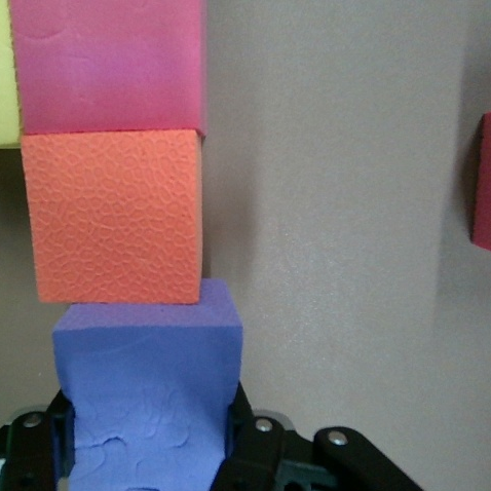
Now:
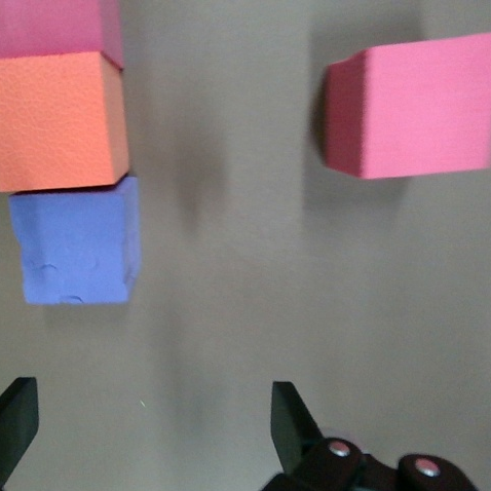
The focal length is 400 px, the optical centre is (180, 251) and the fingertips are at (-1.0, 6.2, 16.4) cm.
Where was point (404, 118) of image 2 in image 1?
out of view
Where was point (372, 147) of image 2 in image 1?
out of view
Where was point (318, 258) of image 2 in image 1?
[453, 358]
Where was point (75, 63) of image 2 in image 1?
[160, 143]
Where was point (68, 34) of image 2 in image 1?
[153, 105]
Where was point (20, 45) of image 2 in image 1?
[86, 117]
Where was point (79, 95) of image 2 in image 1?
[162, 185]
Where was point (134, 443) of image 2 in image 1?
out of view
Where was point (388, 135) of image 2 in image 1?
out of view
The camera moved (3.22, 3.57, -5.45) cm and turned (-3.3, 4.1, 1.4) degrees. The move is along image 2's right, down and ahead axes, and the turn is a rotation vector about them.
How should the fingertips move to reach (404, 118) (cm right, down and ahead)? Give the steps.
Match in image 1: out of view, so can't triangulate
Depth by eye ~ 18.3 cm
Right of the camera ~ 10.4 cm
Down from the camera ~ -6.1 cm
Offset = (right, down, depth) - fingertips = (10.4, -6.1, 18.3) - (-1.0, 6.2, 16.4) = (11.4, -12.3, 1.9) cm
If I closed now, would that point be between the fingertips? no
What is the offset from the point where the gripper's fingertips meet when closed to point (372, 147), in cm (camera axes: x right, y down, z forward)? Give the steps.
Match in image 1: out of view, so can't triangulate
Depth by eye ~ 18.7 cm
Right of the camera = (x - centre x) * depth / focal length = (372 - 180) * 18.7 / 400 = 9.0 cm
Down from the camera = (y - centre y) * depth / focal length = (147 - 251) * 18.7 / 400 = -4.9 cm
Offset = (right, down, depth) - fingertips = (9.0, -4.9, 18.7) - (-1.0, 6.2, 16.4) = (10.0, -11.1, 2.3) cm
If I closed now, would that point be between the fingertips? no
